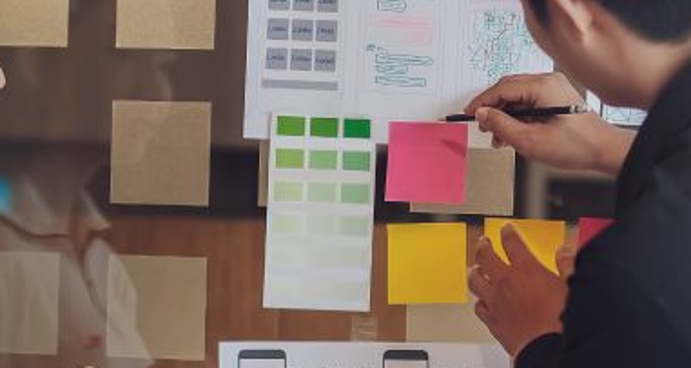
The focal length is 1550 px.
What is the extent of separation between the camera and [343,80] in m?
1.94

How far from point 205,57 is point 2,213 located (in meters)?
0.35

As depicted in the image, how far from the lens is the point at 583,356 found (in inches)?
47.9

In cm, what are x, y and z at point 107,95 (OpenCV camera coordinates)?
(-31, -12, 204)

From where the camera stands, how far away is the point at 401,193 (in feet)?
6.42

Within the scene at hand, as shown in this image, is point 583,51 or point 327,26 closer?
point 583,51

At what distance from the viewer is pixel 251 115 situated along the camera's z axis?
6.52 feet

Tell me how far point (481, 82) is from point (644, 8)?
65cm

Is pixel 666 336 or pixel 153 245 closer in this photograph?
pixel 666 336

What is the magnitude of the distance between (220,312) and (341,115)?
304 millimetres

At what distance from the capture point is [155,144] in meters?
2.02

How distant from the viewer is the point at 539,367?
4.62 ft

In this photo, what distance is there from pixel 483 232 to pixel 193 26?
459mm

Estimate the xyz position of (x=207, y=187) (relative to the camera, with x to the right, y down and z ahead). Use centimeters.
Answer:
(-18, 0, 200)

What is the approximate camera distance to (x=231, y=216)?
78.8 inches

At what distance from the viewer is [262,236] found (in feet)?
6.55

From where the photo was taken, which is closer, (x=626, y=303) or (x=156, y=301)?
(x=626, y=303)

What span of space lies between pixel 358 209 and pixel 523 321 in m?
0.45

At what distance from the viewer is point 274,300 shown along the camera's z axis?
1.99 metres

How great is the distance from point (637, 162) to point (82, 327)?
98 centimetres

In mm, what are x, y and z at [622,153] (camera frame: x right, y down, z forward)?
(316, -35, 1755)
